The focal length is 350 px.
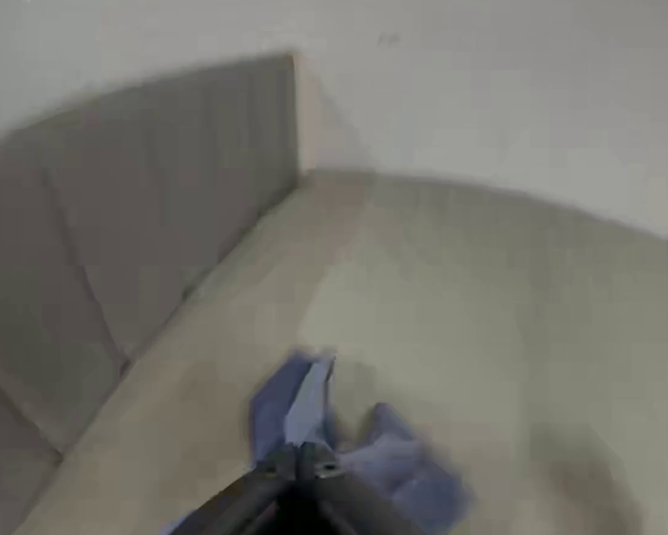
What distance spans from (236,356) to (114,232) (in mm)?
242

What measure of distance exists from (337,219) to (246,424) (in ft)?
1.810

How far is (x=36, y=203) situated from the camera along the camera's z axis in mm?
258

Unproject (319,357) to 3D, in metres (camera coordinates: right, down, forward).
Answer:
(-0.019, 0.125, 0.470)

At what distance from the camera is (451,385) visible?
1.424 ft

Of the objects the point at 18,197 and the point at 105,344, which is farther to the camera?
the point at 105,344

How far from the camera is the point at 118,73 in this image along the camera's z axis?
1014 mm

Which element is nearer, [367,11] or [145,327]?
[145,327]

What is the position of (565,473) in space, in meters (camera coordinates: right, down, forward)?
(0.294, 0.239, 0.315)

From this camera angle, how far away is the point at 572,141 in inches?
32.53

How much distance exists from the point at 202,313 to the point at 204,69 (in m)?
0.423

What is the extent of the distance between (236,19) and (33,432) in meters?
1.121

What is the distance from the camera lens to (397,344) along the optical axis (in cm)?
49.4

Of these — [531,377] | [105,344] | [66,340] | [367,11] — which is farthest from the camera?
[367,11]

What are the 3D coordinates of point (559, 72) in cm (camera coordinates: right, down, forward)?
(62.5, -54.4, 73.8)

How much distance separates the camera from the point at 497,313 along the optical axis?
0.555 metres

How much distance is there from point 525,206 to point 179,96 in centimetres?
94.3

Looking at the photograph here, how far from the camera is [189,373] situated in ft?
1.450

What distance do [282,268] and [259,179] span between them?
244mm

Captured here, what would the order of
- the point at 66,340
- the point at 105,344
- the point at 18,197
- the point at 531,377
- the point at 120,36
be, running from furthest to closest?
the point at 120,36 > the point at 531,377 > the point at 105,344 > the point at 66,340 > the point at 18,197

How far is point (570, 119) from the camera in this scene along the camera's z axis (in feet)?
2.611

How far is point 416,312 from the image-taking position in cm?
55.4

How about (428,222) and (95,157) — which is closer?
(95,157)
